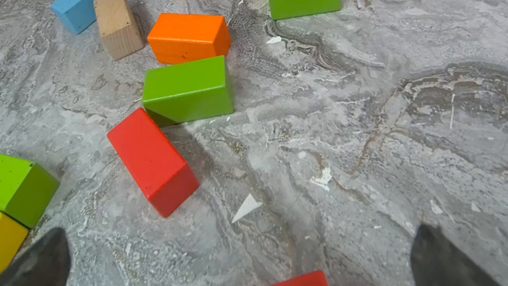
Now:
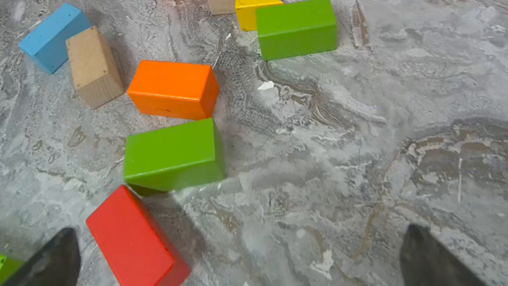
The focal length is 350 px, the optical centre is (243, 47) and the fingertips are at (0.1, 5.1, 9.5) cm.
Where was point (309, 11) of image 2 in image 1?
out of view
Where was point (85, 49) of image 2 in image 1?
[111, 7]
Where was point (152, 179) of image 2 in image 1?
[168, 106]
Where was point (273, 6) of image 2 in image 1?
out of view
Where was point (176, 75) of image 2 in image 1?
[192, 24]
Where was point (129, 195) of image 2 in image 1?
[147, 116]
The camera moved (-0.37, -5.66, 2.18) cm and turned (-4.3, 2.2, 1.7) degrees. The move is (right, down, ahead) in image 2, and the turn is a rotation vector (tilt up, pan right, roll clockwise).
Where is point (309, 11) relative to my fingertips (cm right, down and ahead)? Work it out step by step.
Match in image 1: out of view, so can't triangulate
Depth by eye: about 27.3 cm
Right of the camera = (x - centre x) * depth / focal length = (309 - 243) * 27.3 / 350 = 5.1 cm
Down from the camera = (y - centre y) * depth / focal length = (11 - 47) * 27.3 / 350 = -2.8 cm
From the fingertips = (right, down, depth) - fingertips = (5.1, -2.8, 27.3) - (0.1, 5.1, 9.5) = (5.0, -7.9, 17.8) cm
Between the fingers? no
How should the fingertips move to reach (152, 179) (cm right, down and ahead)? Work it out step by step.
Match in image 1: (168, 106)
Lens distortion: small
Corrected for the turn = (168, 106) rotated by (4.3, -2.2, -1.7) degrees = (156, 82)
Disparity in y = 82 - 179 = -97 px
Pixels from centre = 82 - 47 = 35 px
Depth = (focal length * move down - pixels from centre * move ahead) / disparity = (350 * (-5.66) - 35 * 2.18) / (-97) = (-1981 - 76.3) / (-97) = -2057.3 / (-97) = 21.2 cm
Right of the camera: about -5.5 cm
Down from the camera: about 7.4 cm
From the fingertips = (right, down, depth) - fingertips = (-5.5, 7.4, 21.2) - (0.1, 5.1, 9.5) = (-5.6, 2.3, 11.7) cm
Between the fingers? no
